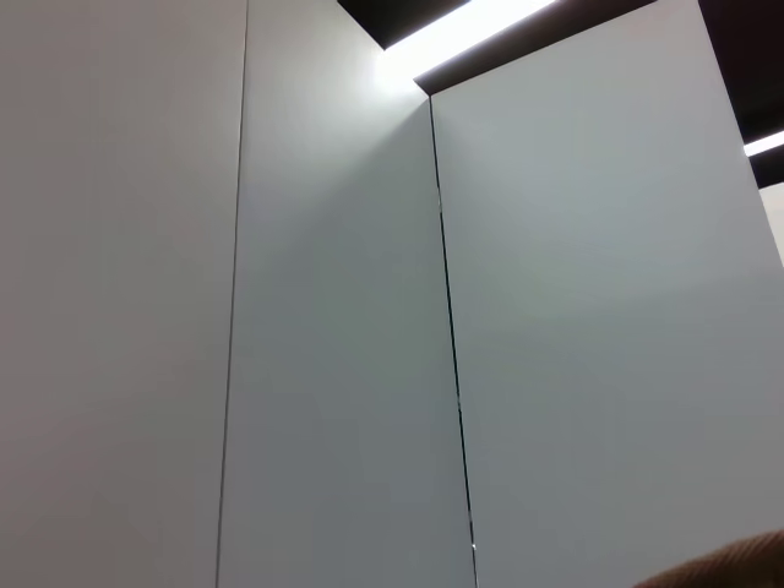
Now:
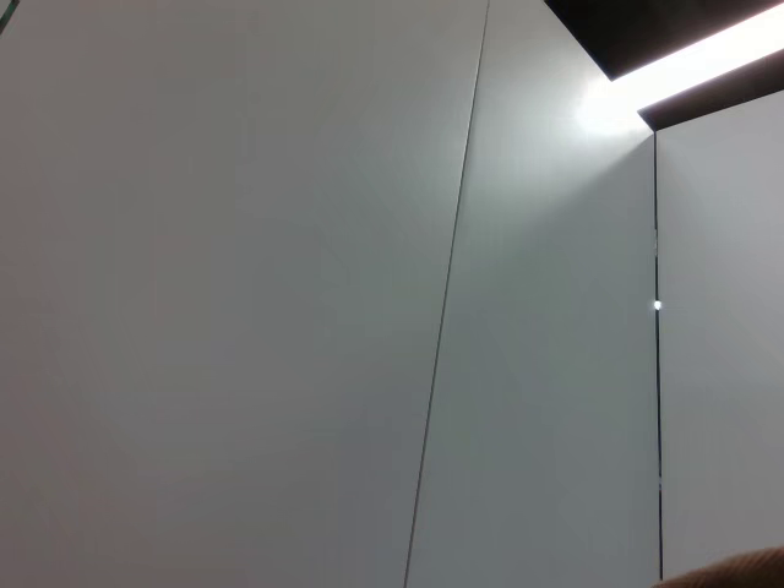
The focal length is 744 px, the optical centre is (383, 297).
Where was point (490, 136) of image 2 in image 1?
[264, 115]
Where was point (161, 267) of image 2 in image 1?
out of view
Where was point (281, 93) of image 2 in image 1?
[20, 89]
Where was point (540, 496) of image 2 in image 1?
[350, 459]
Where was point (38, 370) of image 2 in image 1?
out of view
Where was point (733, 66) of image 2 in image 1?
[504, 24]
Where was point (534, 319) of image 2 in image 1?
[329, 291]
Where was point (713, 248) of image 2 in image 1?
[488, 203]
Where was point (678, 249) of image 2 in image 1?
[459, 207]
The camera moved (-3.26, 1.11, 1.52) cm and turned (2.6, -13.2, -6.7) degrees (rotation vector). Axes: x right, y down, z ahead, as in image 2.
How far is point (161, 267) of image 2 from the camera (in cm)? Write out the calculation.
In image 1: out of view, so can't triangulate
Depth ≈ 46.0 cm
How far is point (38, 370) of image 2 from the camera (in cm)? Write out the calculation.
In image 1: out of view, so can't triangulate
Depth ≈ 39.5 cm
